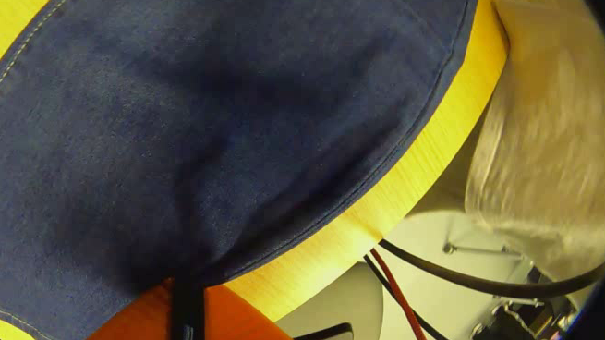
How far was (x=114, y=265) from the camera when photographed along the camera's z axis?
0.099m

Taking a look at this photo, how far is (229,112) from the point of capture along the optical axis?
109 millimetres

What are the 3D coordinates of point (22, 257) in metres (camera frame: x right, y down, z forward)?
(-0.121, 0.049, 0.083)

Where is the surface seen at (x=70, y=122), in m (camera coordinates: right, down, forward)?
(-0.088, -0.022, 0.087)

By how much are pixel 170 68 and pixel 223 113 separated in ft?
0.095

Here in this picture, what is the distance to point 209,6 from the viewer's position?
0.101 m

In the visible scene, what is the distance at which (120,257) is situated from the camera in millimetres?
99

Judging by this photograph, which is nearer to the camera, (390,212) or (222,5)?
(222,5)

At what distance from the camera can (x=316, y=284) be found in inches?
5.31

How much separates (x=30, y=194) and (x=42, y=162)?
1.8 cm

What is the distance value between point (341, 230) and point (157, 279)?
0.085m

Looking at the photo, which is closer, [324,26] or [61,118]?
[61,118]

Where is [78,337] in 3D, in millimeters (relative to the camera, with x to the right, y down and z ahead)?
(-100, 101, 94)

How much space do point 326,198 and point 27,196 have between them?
129 mm

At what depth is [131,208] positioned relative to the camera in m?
0.099

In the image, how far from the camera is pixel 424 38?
139 mm

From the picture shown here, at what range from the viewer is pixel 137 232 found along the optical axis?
0.101 metres

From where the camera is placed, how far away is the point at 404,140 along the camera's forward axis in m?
0.137

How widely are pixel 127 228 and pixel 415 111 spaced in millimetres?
144

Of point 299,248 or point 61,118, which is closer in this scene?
point 61,118
